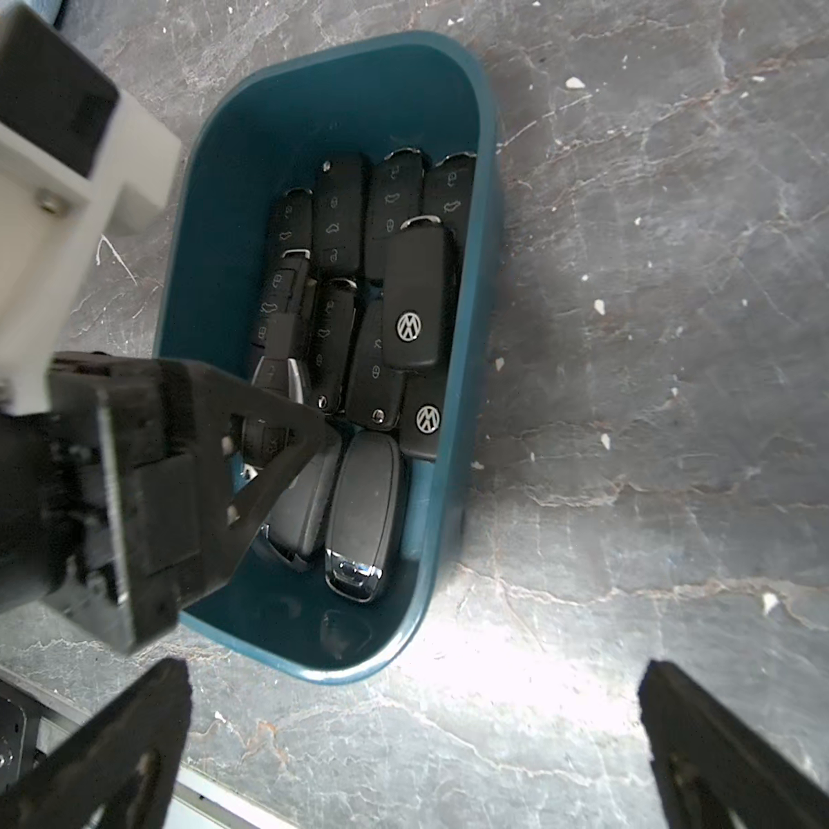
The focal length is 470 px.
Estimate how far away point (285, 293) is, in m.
0.240
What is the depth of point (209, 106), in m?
0.337
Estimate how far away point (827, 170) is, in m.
0.181
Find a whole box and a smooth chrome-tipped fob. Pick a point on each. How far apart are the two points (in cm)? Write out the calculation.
Whole box: pixel (329, 94), depth ~ 22.5 cm
Smooth chrome-tipped fob: pixel (364, 517), depth ~ 23.3 cm
Difference in the image plane ~ 19.3 cm
Depth difference = 23.3 - 22.5 = 0.8 cm
Total distance = sqrt(difference in the image plane**2 + depth difference**2) = sqrt(19.3**2 + 0.8**2) = 19.3 cm
